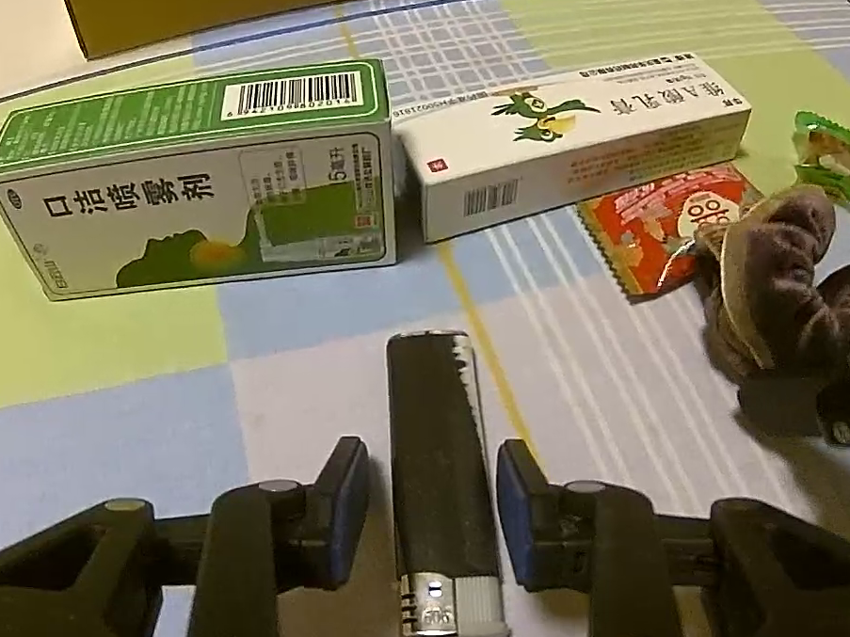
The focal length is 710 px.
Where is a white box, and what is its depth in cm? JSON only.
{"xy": [571, 148], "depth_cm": 21.3}
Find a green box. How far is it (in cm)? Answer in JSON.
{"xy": [200, 185], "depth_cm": 18.0}
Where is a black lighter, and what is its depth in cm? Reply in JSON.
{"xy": [439, 458], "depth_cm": 15.8}
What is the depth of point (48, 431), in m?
0.176
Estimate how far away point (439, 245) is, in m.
0.221
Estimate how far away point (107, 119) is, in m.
0.175
